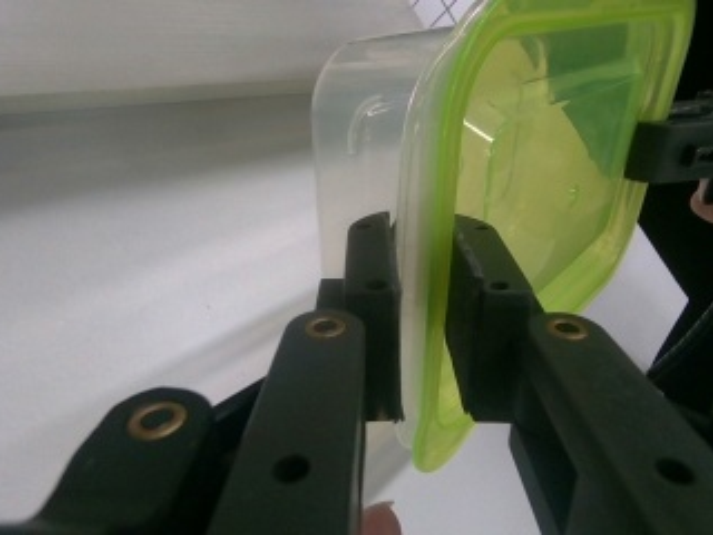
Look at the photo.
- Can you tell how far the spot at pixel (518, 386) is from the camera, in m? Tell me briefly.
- The spot at pixel (518, 386) lies at roughly 0.081 m from the camera.
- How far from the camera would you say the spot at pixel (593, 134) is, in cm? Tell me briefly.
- The distance from the camera to the spot at pixel (593, 134) is 17.8 cm.
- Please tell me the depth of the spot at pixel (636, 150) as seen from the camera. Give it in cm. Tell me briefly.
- Measured from the camera, the spot at pixel (636, 150) is 18.2 cm away.
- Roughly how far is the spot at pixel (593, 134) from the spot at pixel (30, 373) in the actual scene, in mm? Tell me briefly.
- Going straight from the spot at pixel (593, 134) to the spot at pixel (30, 373) covers 219 mm.
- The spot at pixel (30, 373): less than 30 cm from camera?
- Yes.
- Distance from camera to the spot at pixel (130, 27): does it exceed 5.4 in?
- Yes.
